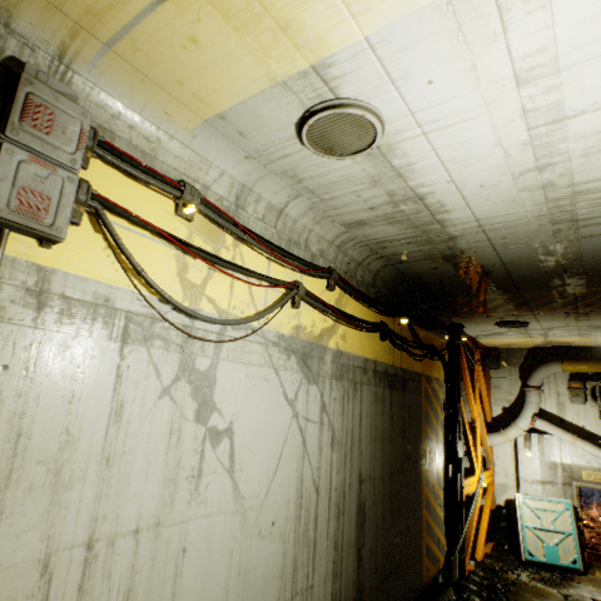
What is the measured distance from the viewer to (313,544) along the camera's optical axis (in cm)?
562

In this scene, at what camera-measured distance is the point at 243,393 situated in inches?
185

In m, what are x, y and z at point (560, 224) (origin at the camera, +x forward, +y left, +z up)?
(5.74, -3.54, 1.05)

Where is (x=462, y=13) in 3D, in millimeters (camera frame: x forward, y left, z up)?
(2759, -1085, 1943)

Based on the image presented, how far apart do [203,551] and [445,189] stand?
4854 millimetres

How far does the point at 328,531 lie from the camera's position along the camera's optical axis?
5954mm

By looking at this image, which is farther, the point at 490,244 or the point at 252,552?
the point at 490,244

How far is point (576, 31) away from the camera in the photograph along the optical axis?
2874mm

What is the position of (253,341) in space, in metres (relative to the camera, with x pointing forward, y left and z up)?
(4.90, 0.59, -0.50)

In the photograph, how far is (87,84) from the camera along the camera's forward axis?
327 centimetres

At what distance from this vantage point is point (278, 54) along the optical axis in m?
3.13

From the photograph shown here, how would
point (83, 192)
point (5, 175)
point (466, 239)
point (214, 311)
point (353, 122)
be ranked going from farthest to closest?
point (466, 239), point (214, 311), point (353, 122), point (83, 192), point (5, 175)

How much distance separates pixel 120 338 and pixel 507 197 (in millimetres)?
4723

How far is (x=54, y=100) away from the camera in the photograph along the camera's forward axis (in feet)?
9.62

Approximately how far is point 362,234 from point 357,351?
2.07m

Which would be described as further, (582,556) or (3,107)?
(582,556)

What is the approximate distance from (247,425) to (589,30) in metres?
4.60

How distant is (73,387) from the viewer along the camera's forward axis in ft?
10.1

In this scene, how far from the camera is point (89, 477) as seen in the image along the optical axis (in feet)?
10.3

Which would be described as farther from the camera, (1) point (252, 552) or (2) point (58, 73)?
(1) point (252, 552)

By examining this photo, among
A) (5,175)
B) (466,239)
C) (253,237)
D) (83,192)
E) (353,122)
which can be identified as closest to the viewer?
(5,175)

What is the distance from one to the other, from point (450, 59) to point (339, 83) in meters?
0.86

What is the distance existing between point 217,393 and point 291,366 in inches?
55.2
